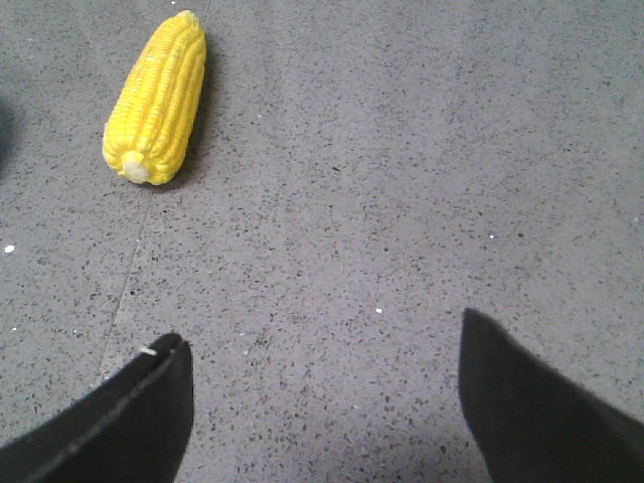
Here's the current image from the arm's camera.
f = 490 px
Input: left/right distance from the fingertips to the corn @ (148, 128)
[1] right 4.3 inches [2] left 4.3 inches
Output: 2
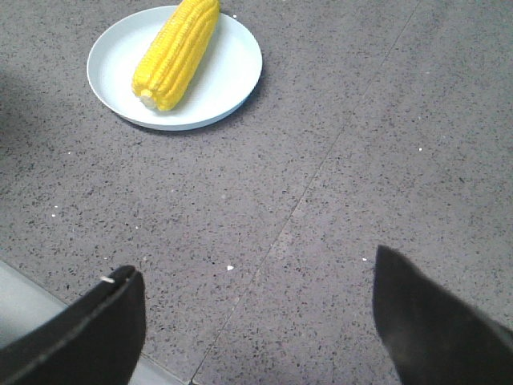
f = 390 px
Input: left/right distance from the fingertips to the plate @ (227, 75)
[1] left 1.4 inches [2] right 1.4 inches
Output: 1
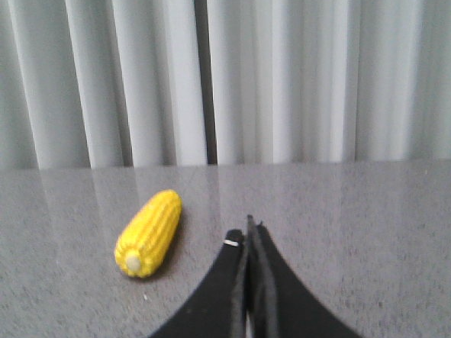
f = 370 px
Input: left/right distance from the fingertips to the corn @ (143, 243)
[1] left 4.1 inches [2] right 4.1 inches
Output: 1
